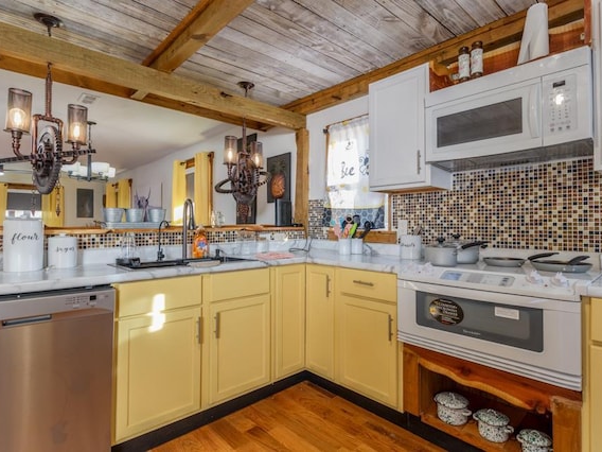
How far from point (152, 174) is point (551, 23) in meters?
5.20

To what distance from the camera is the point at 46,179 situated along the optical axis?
6.72 ft

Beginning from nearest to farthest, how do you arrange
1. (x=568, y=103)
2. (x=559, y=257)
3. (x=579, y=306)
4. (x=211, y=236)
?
(x=579, y=306) → (x=568, y=103) → (x=559, y=257) → (x=211, y=236)

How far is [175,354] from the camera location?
1.85 meters

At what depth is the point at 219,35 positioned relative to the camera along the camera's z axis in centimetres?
215

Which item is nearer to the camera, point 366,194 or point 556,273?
point 556,273

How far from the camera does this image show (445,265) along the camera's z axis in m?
1.89

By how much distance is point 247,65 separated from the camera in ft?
8.34

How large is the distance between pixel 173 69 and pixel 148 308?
1.63 meters

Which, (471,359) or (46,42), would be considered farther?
(46,42)

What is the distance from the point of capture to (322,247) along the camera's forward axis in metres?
3.12

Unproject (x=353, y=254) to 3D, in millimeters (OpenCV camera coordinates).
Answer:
(413, 220, 2632)

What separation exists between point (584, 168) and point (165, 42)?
257 cm

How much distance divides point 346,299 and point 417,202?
920 millimetres

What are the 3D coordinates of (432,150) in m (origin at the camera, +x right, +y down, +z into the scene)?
(0.82, -0.47, 2.06)

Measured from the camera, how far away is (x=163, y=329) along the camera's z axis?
181cm

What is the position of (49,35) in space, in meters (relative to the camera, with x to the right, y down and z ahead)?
(-1.55, -1.17, 2.12)

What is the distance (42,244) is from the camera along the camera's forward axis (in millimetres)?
1827

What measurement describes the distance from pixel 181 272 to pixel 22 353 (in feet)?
2.37

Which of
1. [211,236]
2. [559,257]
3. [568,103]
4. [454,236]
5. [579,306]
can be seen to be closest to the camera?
[579,306]

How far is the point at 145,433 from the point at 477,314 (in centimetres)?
177

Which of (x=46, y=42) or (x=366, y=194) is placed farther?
(x=366, y=194)

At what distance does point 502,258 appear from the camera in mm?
1939
